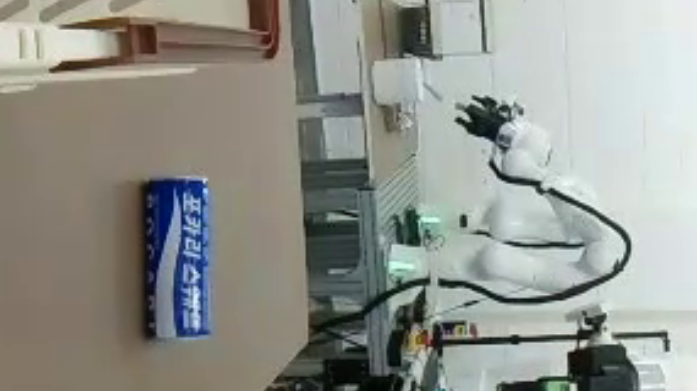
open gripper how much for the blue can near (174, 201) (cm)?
roughly 5.2 cm
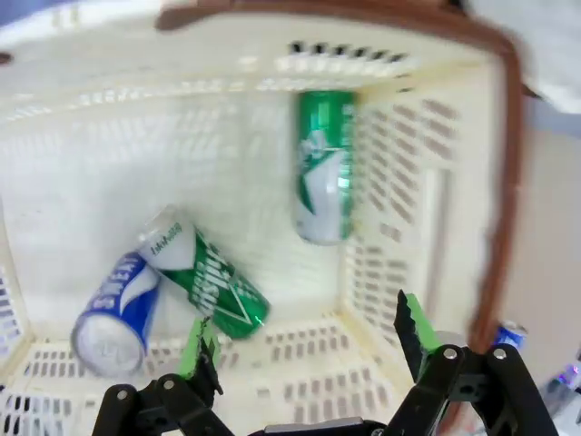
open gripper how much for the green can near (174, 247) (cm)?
roughly 4.1 cm
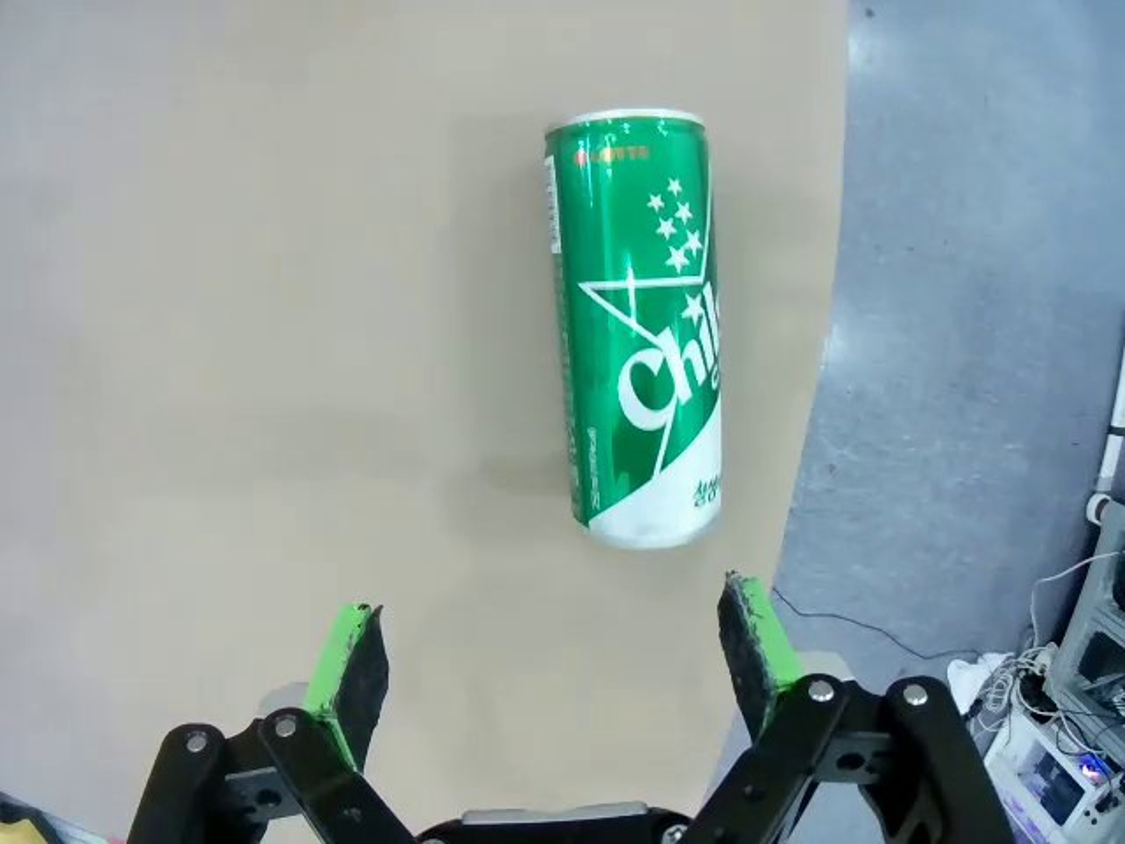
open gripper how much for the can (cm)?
roughly 5.1 cm
